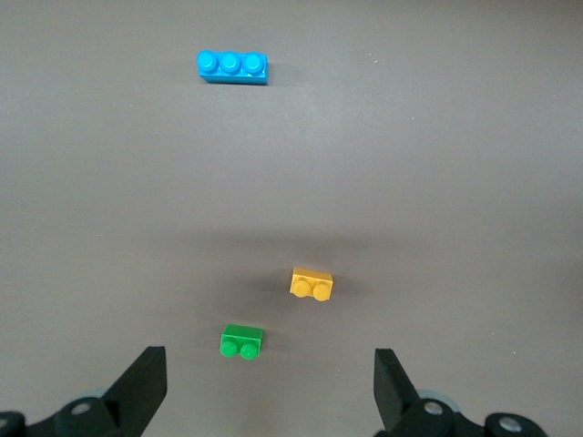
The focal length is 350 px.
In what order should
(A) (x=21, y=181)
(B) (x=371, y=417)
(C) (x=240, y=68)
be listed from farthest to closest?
(B) (x=371, y=417) > (A) (x=21, y=181) > (C) (x=240, y=68)

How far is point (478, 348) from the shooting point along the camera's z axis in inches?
23.58

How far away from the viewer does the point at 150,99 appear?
0.53 m

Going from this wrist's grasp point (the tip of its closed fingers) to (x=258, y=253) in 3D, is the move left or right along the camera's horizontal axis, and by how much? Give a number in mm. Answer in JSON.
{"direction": "left", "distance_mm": 48}

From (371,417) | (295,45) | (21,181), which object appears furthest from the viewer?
(371,417)

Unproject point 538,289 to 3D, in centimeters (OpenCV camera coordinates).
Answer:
(40.6, 11.2, 58.0)

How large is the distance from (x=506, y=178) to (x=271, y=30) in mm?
427

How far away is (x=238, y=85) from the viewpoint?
530mm

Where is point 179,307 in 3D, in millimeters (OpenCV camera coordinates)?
(-191, 142, 589)

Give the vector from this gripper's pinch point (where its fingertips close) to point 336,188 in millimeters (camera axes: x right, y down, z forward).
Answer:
(76, -116, 389)

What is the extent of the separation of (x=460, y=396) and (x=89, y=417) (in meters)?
0.67

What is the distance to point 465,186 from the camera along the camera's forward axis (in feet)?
1.81

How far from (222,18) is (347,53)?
19.0 cm

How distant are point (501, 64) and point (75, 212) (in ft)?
2.29

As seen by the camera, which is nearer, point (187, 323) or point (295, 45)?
point (295, 45)

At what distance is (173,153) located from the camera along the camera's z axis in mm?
546

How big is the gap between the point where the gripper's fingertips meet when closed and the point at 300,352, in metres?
0.47

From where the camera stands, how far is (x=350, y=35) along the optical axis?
517 mm

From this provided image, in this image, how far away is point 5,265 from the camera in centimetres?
57.7

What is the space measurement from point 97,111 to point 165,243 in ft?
0.74

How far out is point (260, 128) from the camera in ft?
1.77

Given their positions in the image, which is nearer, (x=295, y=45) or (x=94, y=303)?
(x=295, y=45)

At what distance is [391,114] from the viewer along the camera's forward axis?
21.06 inches

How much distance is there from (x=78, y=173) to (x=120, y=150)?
7.8cm

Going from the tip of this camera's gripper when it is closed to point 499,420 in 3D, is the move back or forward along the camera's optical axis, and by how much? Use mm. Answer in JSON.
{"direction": "back", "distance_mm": 62}

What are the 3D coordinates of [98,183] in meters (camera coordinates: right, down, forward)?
(-0.309, -0.062, 0.554)

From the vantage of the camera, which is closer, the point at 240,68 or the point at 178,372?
the point at 240,68
